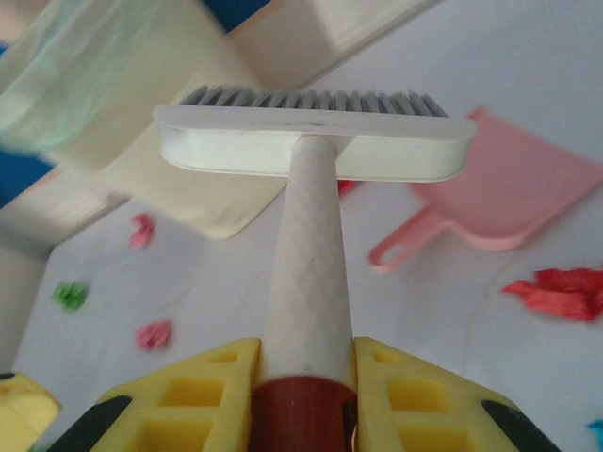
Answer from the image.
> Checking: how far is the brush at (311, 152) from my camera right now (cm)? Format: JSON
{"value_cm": 15.2}
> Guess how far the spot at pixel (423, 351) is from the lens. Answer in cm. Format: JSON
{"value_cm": 32.2}
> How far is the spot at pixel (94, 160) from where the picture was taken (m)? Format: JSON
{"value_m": 0.373}
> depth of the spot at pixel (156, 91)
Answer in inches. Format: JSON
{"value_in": 13.8}
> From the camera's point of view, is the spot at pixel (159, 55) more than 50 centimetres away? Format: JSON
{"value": false}
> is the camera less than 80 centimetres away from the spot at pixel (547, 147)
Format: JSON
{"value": true}
